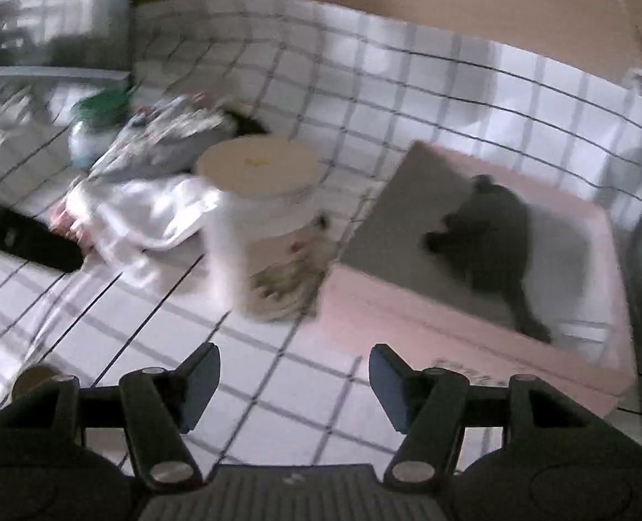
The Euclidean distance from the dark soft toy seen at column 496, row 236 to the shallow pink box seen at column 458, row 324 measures 11.6 cm.
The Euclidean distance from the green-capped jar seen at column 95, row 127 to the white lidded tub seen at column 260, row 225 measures 23.5 cm.
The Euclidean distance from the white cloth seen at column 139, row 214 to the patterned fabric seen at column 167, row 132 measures 7.6 cm.
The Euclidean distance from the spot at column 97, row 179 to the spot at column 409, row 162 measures 26.6 cm.
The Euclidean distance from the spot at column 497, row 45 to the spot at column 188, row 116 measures 30.0 cm.
